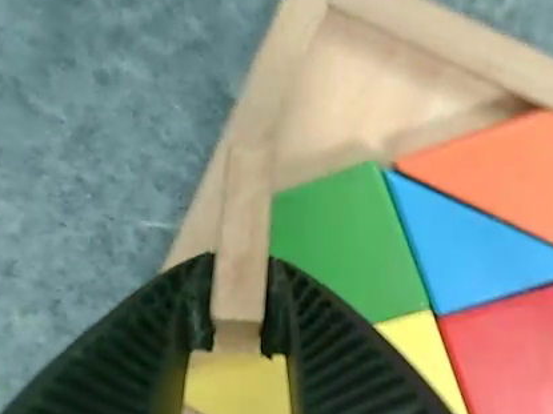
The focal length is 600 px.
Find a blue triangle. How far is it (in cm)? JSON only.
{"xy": [472, 248], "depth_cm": 13.2}
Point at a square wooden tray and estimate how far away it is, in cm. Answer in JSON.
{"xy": [292, 16], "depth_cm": 13.7}
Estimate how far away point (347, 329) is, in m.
0.103
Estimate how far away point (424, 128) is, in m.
0.139
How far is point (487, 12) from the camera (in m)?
0.137
